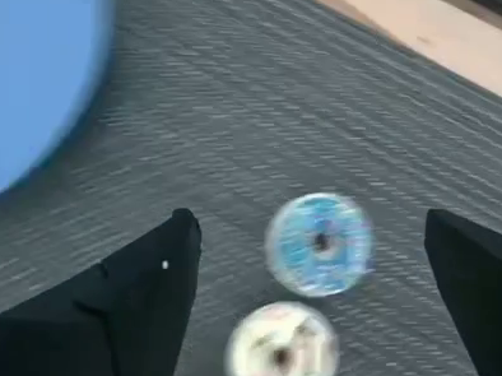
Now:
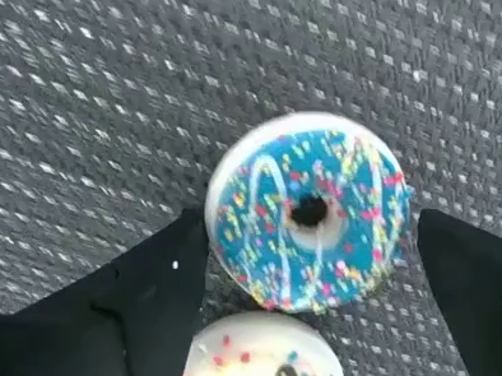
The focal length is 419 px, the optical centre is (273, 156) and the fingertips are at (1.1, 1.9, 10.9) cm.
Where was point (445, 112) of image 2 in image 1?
[381, 196]
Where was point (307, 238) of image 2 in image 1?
[319, 254]
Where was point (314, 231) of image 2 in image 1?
[322, 251]
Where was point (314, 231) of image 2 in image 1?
[322, 251]
